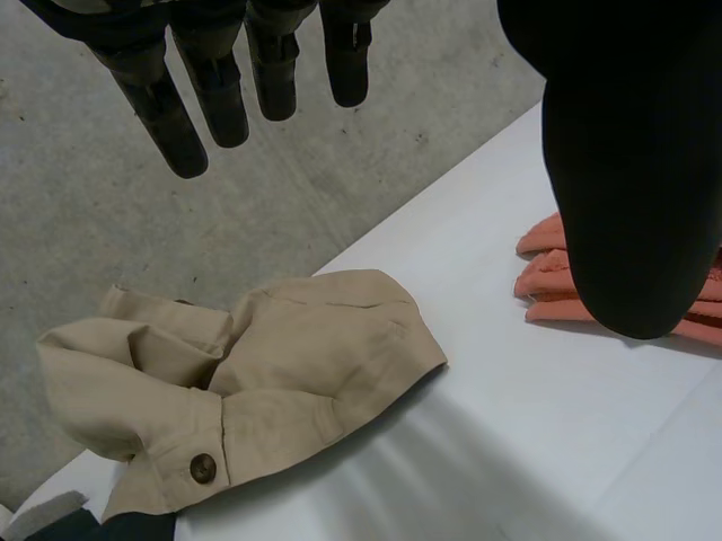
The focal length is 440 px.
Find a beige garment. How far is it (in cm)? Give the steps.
Location: (317, 354)
Edges: (66, 429), (410, 296)
Apparent span = √((410 − 66)² + (429 − 296)²) = 369 px
True span ≈ 30.4 cm
Depth = focal length × true span / apparent span = 440 × 30.4 / 369 = 36.2 cm
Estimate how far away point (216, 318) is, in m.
0.41
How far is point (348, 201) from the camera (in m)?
0.70
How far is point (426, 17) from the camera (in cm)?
70.7
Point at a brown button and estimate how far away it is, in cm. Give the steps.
Location: (201, 464)
Edges: (196, 456), (209, 482)
Apparent span = √((209 − 196)² + (482 − 456)²) = 29 px
True span ≈ 1.8 cm
Depth = focal length × true span / apparent span = 440 × 1.8 / 29 = 27.3 cm
